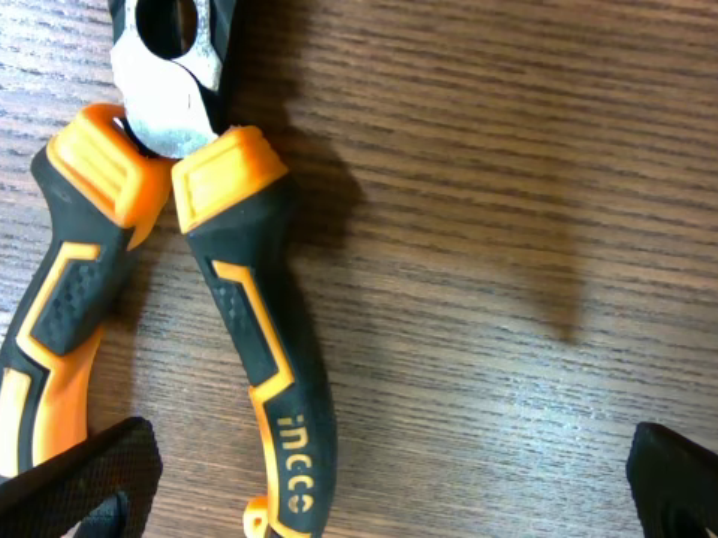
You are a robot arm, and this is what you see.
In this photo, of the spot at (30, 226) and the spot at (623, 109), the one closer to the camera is the spot at (623, 109).
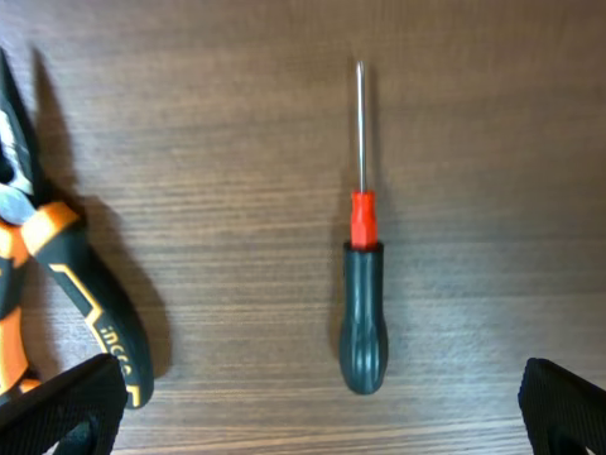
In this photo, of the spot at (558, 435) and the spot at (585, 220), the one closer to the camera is the spot at (558, 435).
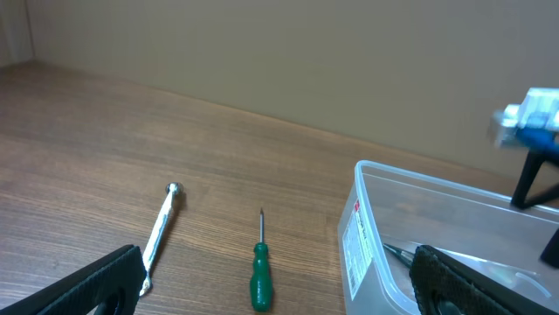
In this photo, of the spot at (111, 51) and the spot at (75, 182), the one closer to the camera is the spot at (75, 182).
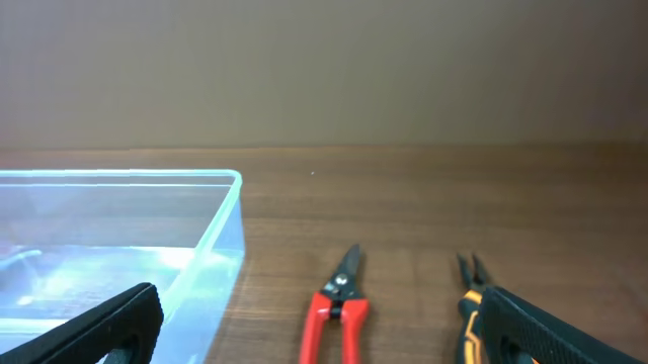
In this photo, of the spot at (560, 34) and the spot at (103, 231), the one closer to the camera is the spot at (103, 231).
